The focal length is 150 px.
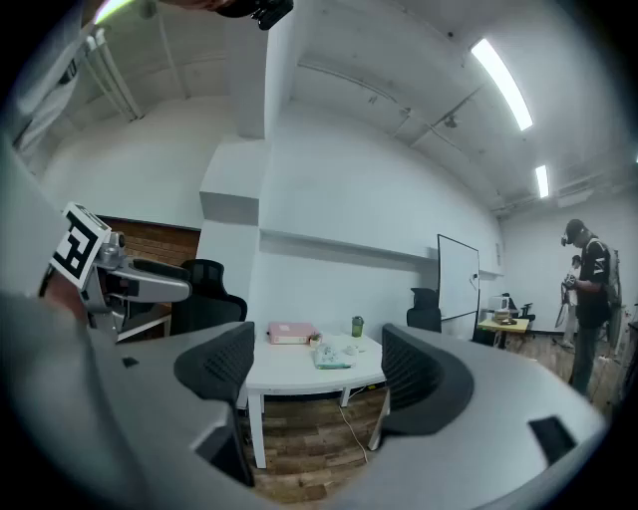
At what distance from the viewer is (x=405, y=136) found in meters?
1.557

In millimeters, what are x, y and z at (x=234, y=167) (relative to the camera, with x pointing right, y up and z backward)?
(-545, 541, -843)

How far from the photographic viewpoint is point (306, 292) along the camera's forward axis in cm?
117.9

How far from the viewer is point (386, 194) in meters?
1.374

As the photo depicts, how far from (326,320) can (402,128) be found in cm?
234.9

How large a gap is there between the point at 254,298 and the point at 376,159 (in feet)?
5.787

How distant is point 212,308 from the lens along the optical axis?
690mm

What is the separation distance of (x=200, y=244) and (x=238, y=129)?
0.847 metres

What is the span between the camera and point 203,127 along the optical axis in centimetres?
100.6

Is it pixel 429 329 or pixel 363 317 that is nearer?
pixel 429 329

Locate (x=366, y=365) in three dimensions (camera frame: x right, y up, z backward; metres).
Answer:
(0.240, -0.572, -0.628)

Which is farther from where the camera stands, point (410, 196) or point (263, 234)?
point (410, 196)

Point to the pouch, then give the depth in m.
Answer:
(328, 356), 0.672 m

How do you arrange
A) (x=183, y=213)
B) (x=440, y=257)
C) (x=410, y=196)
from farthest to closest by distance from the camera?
(x=410, y=196) > (x=440, y=257) > (x=183, y=213)

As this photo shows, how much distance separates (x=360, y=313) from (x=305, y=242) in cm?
80.4

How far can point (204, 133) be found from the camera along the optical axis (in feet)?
3.300

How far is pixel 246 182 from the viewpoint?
85.2cm

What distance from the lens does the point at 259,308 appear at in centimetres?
106.0
